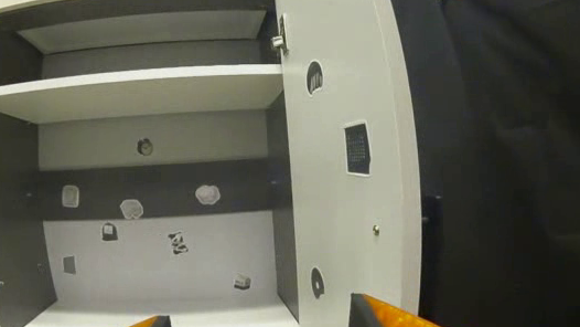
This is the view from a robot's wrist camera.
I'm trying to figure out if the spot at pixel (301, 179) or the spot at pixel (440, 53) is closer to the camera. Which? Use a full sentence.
Comparing the spot at pixel (301, 179) and the spot at pixel (440, 53), the smaller distance from the camera belongs to the spot at pixel (301, 179).

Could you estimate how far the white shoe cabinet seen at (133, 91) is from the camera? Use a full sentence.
From where the picture was taken, the white shoe cabinet seen at (133, 91) is about 26.6 cm away.

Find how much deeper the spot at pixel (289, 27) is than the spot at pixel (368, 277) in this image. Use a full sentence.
The front-to-back separation from the spot at pixel (368, 277) back to the spot at pixel (289, 27) is 8.8 cm.

